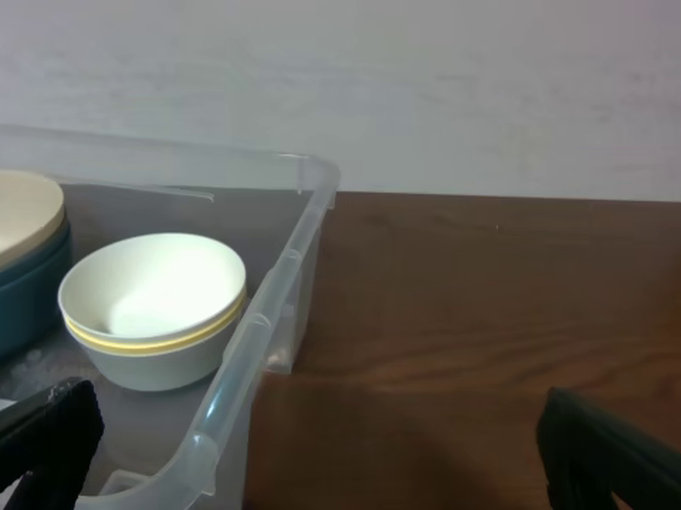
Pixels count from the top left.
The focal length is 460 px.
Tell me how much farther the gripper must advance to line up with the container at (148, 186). Close to 287 mm.
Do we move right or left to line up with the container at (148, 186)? Should be left.
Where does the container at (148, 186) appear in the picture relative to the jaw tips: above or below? In the picture, the container at (148, 186) is above the jaw tips.
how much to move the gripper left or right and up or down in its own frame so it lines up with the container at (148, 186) The gripper should go 134 mm to the left and 34 mm down.
